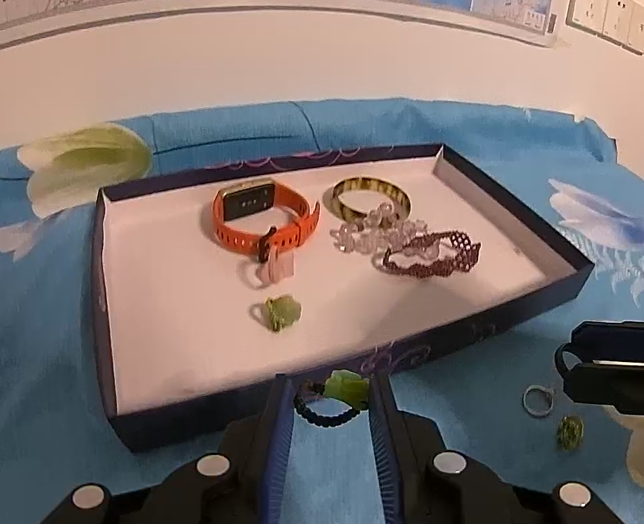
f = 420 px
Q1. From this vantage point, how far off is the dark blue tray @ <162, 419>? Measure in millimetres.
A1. ~147 mm

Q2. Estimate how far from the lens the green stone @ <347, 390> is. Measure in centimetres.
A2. ~12.7 cm

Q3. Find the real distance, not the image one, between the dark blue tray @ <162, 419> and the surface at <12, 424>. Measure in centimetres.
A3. ~8.7 cm

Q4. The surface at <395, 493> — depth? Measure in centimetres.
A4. ~7.3 cm

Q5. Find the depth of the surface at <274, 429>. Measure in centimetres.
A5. ~9.3 cm

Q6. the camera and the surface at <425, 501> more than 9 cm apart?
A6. Nope

